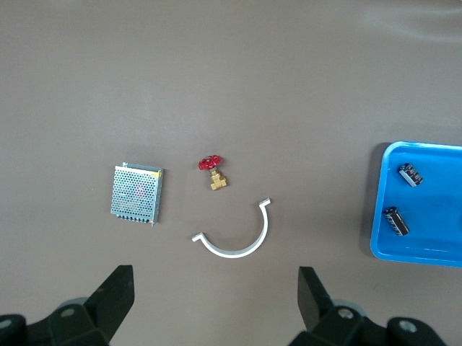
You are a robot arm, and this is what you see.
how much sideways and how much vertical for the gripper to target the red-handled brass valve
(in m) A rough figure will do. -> 0.04 to the left; 0.05 up
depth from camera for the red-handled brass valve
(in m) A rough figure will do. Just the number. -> 0.60
